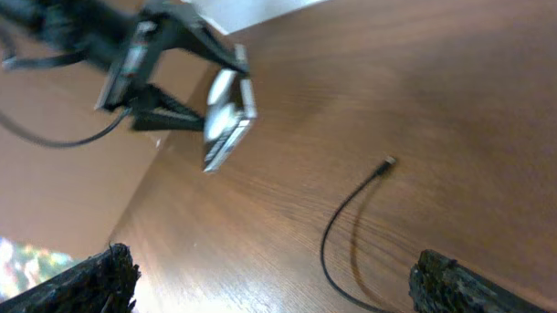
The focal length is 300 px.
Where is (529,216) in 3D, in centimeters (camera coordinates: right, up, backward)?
(18.8, -4.5, -22.2)

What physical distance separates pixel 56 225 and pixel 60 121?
28.7cm

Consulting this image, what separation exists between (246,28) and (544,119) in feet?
2.654

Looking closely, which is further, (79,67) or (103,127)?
(103,127)

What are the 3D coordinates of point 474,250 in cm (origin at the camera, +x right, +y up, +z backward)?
(15.6, -7.5, -23.6)

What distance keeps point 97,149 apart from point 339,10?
72.7 cm

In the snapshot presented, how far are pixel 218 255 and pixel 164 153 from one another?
51.0 cm

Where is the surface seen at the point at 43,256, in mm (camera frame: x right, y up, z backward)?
(-1790, -765, -2233)

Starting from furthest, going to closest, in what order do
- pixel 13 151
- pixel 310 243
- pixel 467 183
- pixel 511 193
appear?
pixel 13 151 → pixel 310 243 → pixel 467 183 → pixel 511 193

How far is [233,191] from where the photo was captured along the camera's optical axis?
0.524 meters

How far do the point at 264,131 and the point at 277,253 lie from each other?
23.6cm

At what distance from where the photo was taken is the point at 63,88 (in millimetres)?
758

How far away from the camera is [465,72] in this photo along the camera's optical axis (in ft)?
1.033

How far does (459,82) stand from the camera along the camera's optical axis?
0.315 metres

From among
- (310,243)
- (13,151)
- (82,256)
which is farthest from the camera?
(82,256)

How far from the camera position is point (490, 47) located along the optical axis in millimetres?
308

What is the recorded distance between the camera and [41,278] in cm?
225.1

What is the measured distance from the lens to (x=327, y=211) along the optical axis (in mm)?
358

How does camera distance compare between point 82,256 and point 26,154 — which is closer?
point 26,154

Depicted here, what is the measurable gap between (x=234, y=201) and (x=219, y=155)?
10.53 inches

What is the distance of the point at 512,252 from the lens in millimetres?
219

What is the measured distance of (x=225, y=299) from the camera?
40.9cm
